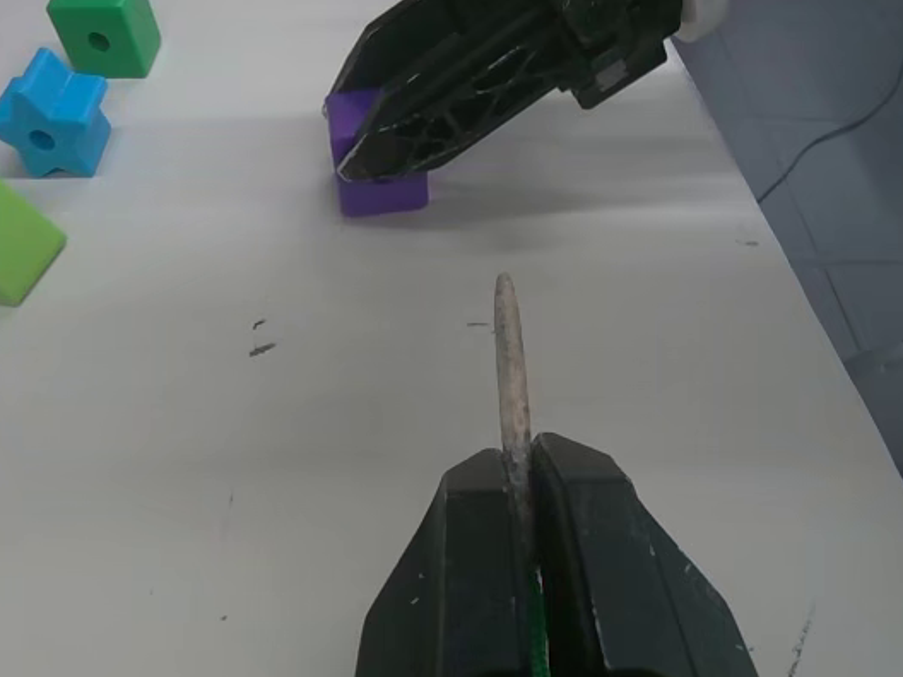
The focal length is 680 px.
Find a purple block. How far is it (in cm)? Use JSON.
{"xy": [363, 199], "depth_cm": 21.6}
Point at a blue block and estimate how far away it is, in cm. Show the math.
Position in the image: (47, 115)
Edge pixels: (27, 171), (75, 74)
Size in pixels = √((75 - 27)² + (171 - 74)²) = 108 px
Physical size ≈ 3.7 cm
Distance from the camera = focal length · physical size / size in pixels = 680 · 3.7 / 108 = 23.3 cm
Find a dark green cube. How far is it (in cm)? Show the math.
Position in the image: (108, 33)
Edge pixels: (59, 36), (159, 36)
Size in pixels = 159 - 59 = 100 px
Physical size ≈ 3.7 cm
Distance from the camera = focal length · physical size / size in pixels = 680 · 3.7 / 100 = 25.2 cm
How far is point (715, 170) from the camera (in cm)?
24.1
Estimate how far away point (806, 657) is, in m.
0.14
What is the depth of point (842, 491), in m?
0.17
